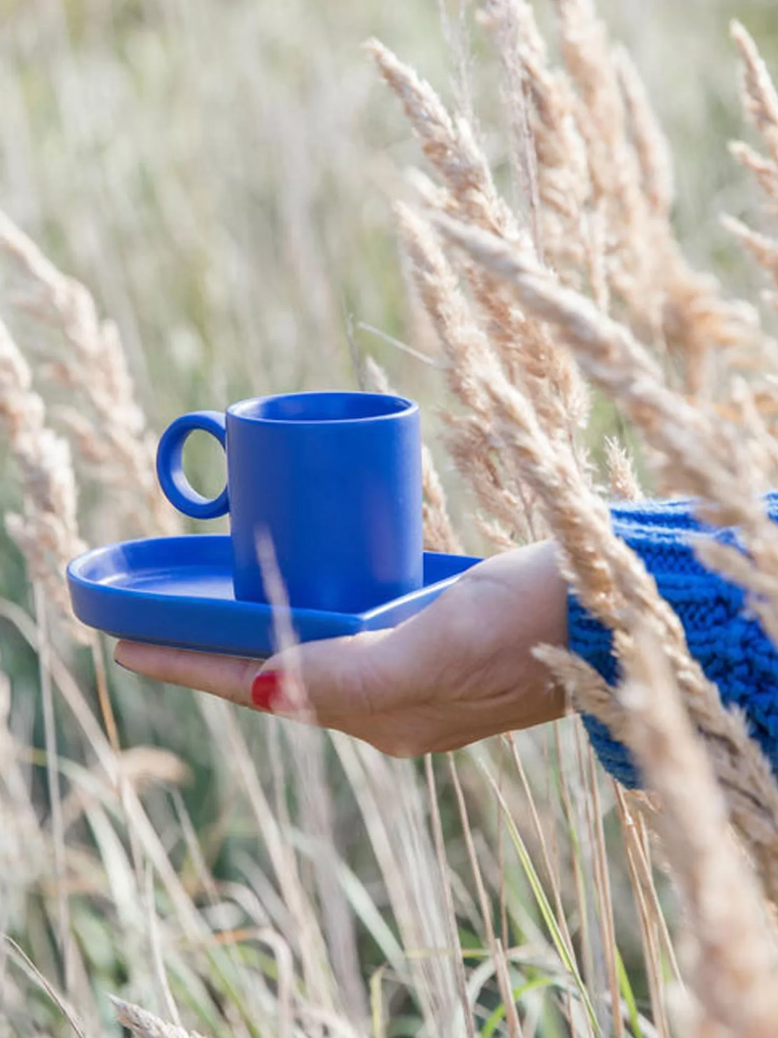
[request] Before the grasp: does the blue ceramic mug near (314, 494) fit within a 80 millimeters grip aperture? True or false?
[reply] False
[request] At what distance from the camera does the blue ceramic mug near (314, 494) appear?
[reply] 820 millimeters
